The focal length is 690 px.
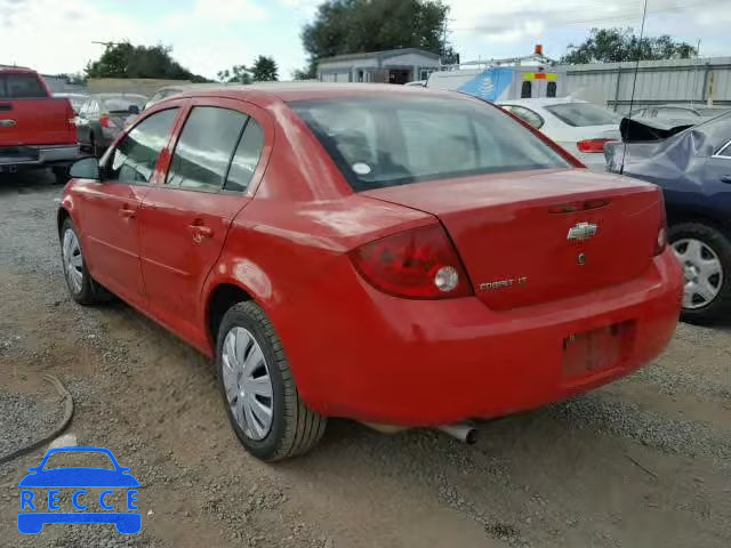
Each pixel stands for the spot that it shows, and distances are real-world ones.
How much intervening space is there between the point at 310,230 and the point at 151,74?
218 ft

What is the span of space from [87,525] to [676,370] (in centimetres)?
318

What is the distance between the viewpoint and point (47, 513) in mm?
2639

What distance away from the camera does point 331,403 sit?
2486mm

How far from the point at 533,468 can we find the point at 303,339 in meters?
1.18

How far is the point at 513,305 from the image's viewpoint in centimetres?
240

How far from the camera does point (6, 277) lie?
5.86m

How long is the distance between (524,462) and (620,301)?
0.83m

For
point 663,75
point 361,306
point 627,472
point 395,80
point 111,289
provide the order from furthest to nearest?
point 395,80, point 663,75, point 111,289, point 627,472, point 361,306

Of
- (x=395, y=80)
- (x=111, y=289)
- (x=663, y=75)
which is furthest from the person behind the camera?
(x=395, y=80)

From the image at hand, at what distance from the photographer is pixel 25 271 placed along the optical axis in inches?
239

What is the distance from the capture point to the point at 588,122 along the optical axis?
31.8 ft

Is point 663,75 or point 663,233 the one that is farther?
point 663,75

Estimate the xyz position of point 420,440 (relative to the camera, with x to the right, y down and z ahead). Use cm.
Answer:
(25, 76, 313)

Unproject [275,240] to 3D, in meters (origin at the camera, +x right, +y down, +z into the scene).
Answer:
(-0.34, -0.13, 2.61)

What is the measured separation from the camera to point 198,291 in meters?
3.16

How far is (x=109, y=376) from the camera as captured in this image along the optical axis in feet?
12.7

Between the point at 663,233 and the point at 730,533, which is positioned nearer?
the point at 730,533

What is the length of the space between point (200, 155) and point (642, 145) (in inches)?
142

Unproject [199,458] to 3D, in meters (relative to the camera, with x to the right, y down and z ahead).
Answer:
(-0.73, 0.81, 3.02)

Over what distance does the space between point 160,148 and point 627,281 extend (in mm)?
2485

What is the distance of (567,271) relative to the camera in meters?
2.51
